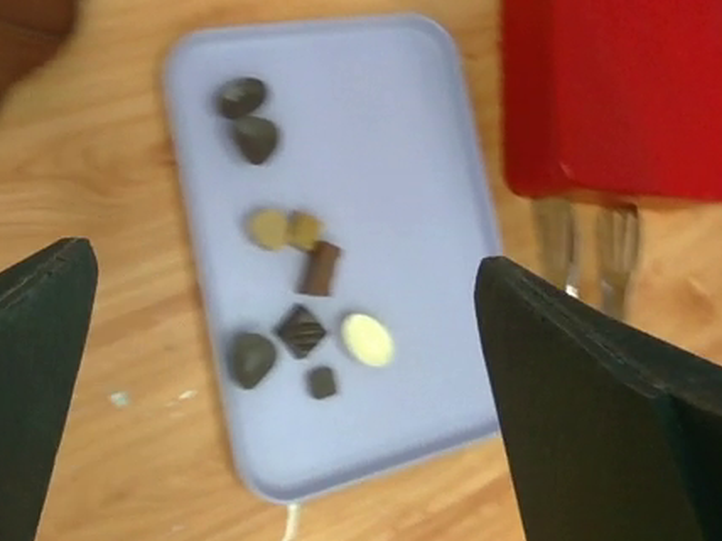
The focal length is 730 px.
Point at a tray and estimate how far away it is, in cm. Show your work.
Position in the image: (375, 164)
Edges: (305, 22), (387, 471)
Size in the image = sqrt((387 - 305)^2 + (471 - 22)^2) = 456 px
Physical size ≈ 31.1 cm
Depth = focal length * physical size / size in the image = 730 * 31.1 / 456 = 49.8 cm
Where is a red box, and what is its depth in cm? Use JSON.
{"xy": [623, 74], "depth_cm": 52.5}
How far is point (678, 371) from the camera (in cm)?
8.6
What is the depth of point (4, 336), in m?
0.102
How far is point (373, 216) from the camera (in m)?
0.513
